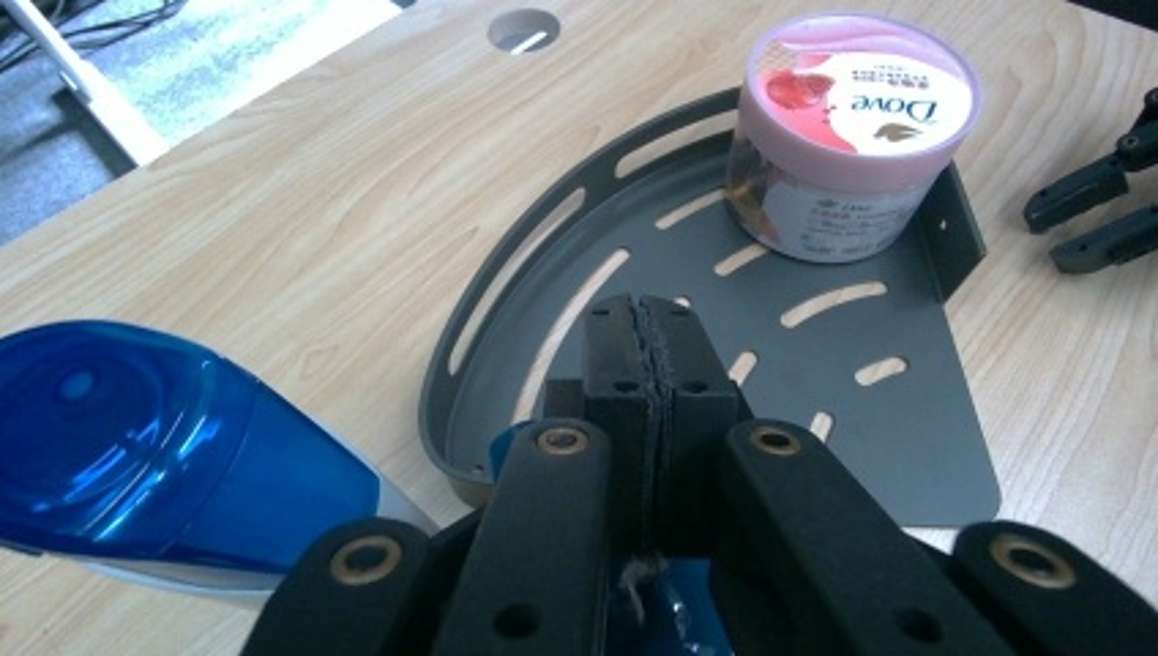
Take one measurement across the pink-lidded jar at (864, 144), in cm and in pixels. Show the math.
Real span: about 8.6 cm
Edges: (738, 115), (946, 163)
Apparent span = sqrt((946 - 738)^2 + (163 - 115)^2) = 213 px
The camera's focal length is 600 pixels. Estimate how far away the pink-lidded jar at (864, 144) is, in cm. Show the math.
Distance = focal length * real span / apparent span = 600 * 8.6 / 213 = 24.2 cm
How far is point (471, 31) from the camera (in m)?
0.402
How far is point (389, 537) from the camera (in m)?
0.061
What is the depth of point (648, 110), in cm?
35.3
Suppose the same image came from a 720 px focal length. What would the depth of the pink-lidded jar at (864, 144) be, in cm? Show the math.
Distance = focal length * real span / apparent span = 720 * 8.6 / 213 = 29.1 cm
